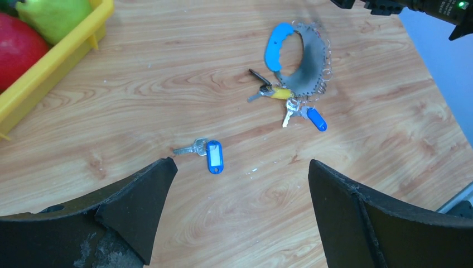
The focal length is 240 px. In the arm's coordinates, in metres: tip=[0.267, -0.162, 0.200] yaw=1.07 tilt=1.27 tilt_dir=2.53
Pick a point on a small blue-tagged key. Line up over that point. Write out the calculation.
Small blue-tagged key: at (214, 146)
Going straight down, the gripper lands at: (190, 197)
Error right in the picture ≈ 0.026 m
Error up in the picture ≈ 0.070 m
Picture right, in the arm's axes = (cos(yaw), sin(yaw)) = (cos(1.07), sin(1.07)) = (0.480, 0.877)
Picture up, in the arm's axes = (-sin(yaw), cos(yaw)) = (-0.877, 0.480)
Move = error right · picture right + error up · picture up = 0.026 · (0.480, 0.877) + 0.070 · (-0.877, 0.480) = (-0.049, 0.056) m
Target = tip + move = (0.267, -0.162) + (-0.049, 0.056) = (0.218, -0.106) m
Length of the move = √((-0.049)² + 0.056²) = 0.074 m
Lined up before the move (within 0.02 m)? 0.074 ≥ 0.02, so no
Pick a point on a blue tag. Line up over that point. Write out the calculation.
Blue tag: at (314, 115)
Going straight down, the gripper lands at: (190, 197)
Error right in the picture ≈ 0.207 m
Error up in the picture ≈ 0.151 m
Picture right, in the arm's axes = (cos(yaw), sin(yaw)) = (cos(1.07), sin(1.07)) = (0.480, 0.877)
Picture up, in the arm's axes = (-sin(yaw), cos(yaw)) = (-0.877, 0.480)
Move = error right · picture right + error up · picture up = 0.207 · (0.480, 0.877) + 0.151 · (-0.877, 0.480) = (-0.033, 0.254) m
Target = tip + move = (0.267, -0.162) + (-0.033, 0.254) = (0.234, 0.092) m
Length of the move = √((-0.033)² + 0.254²) = 0.256 m
Lined up before the move (within 0.02 m)? 0.256 ≥ 0.02, so no
